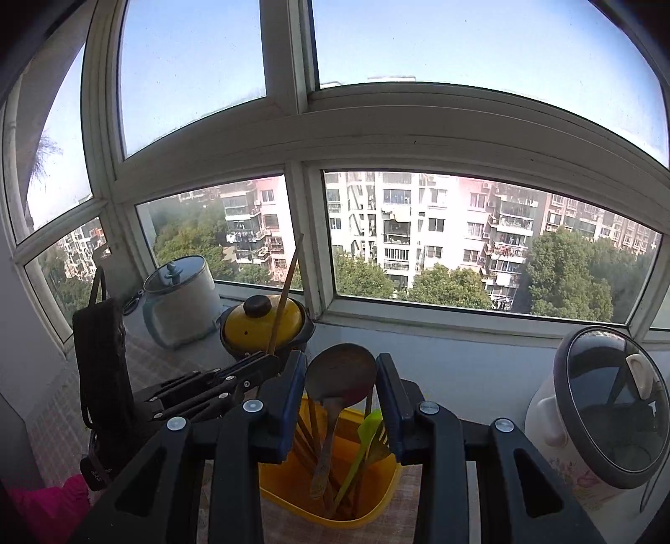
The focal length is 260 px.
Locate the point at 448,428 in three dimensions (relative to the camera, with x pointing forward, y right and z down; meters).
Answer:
(0.065, 0.033, 0.041)

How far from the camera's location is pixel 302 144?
1.186 feet

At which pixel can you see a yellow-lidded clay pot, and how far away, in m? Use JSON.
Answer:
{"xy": [264, 322], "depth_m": 0.421}

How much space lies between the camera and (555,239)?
14.17 inches

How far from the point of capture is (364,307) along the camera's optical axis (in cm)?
56.5

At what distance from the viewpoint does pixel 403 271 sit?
0.51 meters

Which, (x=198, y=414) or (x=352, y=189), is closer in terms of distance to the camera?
(x=198, y=414)

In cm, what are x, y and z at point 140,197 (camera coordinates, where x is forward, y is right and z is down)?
(58.0, -60.3, -28.7)

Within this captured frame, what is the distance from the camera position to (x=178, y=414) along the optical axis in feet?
0.42

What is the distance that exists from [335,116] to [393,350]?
0.42 meters

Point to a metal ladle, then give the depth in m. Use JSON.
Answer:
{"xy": [339, 373], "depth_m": 0.114}

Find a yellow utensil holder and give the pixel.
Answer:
(331, 486)

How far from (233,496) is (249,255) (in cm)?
62.0

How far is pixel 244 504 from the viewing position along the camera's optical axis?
40mm

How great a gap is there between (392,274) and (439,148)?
0.28 metres

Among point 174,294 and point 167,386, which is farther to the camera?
point 174,294

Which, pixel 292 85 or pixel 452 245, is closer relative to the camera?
pixel 292 85

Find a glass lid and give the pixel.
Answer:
(599,414)

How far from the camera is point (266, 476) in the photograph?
0.22 meters

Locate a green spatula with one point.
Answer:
(364, 435)

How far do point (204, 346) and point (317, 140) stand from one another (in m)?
0.48

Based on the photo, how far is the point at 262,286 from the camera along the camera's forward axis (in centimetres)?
65.4
